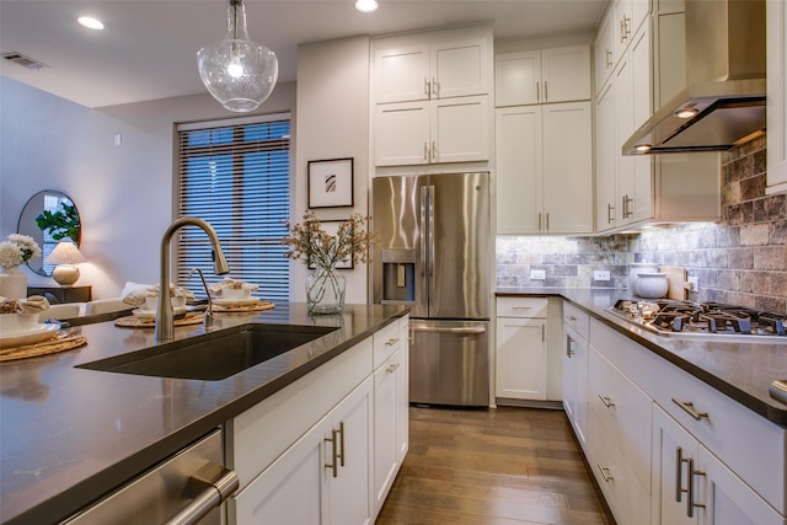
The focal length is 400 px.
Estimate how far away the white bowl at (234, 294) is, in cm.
193.9
